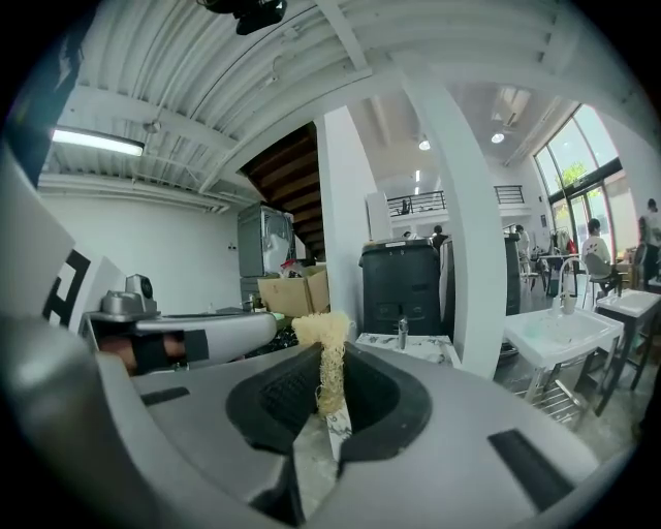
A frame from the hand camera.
(1) how much behind the surface at <281, 196> is the surface at <235, 290>
Measure in metres. Tell me briefly.
Solution: Approximately 0.77 meters.
(2) how much behind the surface at <380, 231> is the surface at <221, 268>
Measure in metres. Tell me briefly.
Solution: Approximately 0.72 meters.
(3) how much behind the surface at <425, 154> is the surface at <432, 192>
Measure in metres. Tell me briefly.
Solution: Approximately 0.76 meters.
(4) For this image, determine the depth of the surface at <355, 310>. Measure in metres. Tell me briefly.
Solution: I'd estimate 1.42 meters.
(5) Find the real distance, not the image one, between the surface at <425, 154> and the surface at <432, 192>. Measure in metres. Tell me briefly.
Solution: Estimated: 1.31 meters.
